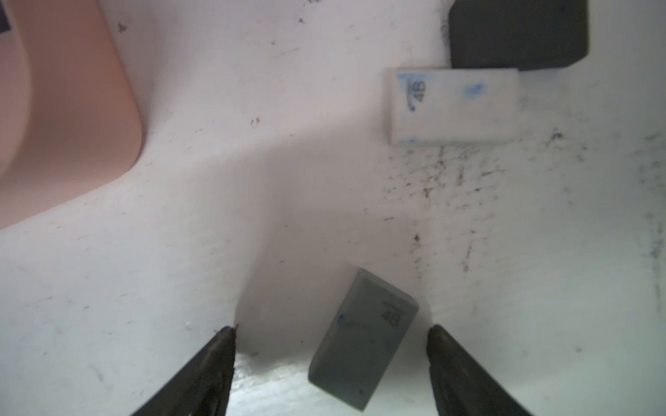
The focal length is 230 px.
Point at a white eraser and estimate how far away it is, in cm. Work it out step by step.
Position in the image: (449, 106)
Endpoints: (391, 107), (516, 106)
Apparent size = √((516 − 391)² + (107 − 106)²) = 125 px
Physical size ≈ 4.5 cm
Distance from the camera = focal length × physical size / apparent size = 230 × 4.5 / 125 = 8.3 cm
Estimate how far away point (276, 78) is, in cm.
9.3
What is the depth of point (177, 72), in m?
0.093
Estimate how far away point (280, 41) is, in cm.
9.2
